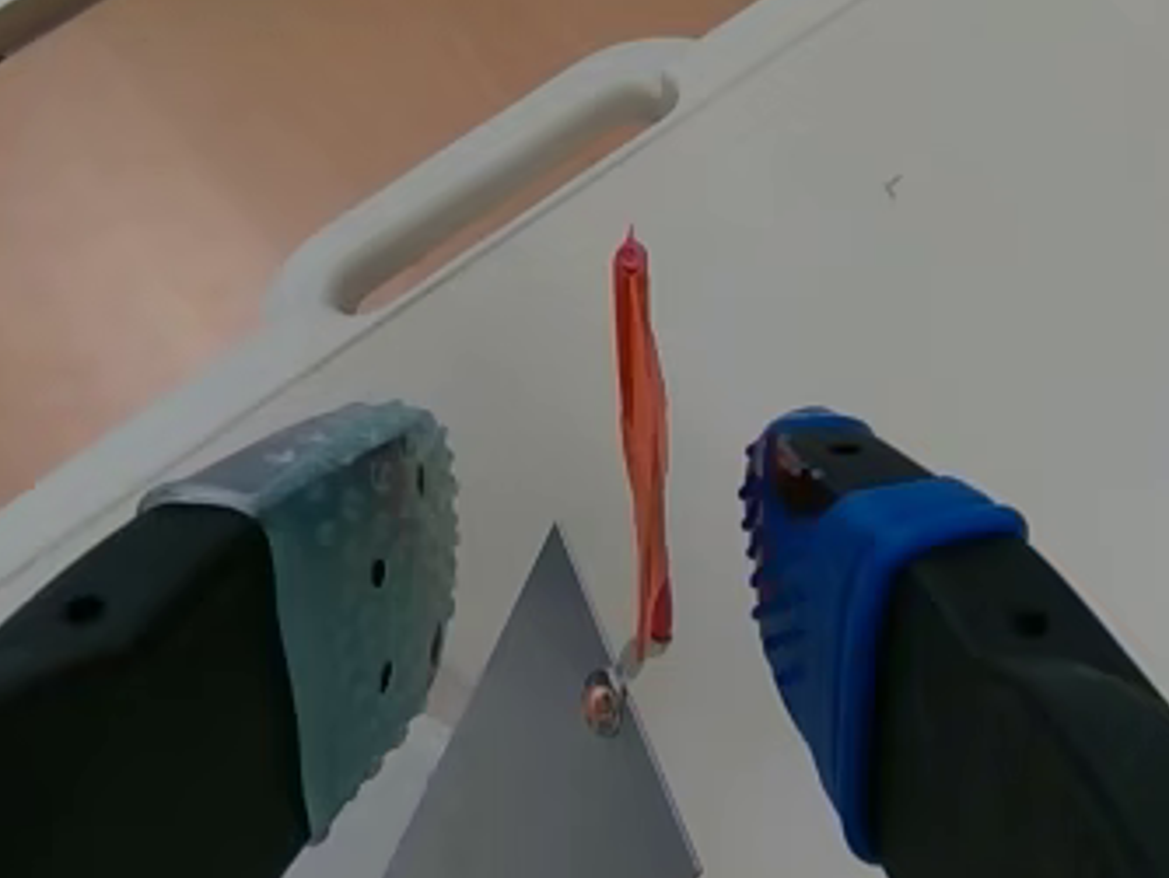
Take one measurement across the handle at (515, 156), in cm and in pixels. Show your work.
Real size: about 12.8 cm
Edges: (268, 311), (690, 48)
Apparent size = sqrt((690 - 268)^2 + (311 - 48)^2) = 497 px
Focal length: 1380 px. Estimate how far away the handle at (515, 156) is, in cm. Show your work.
Depth = focal length * real size / apparent size = 1380 * 12.8 / 497 = 35.5 cm
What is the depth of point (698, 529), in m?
0.29
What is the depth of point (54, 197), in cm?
67.9
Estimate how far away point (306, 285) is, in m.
0.35
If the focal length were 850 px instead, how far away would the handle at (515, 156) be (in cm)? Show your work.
Depth = focal length * real size / apparent size = 850 * 12.8 / 497 = 21.9 cm
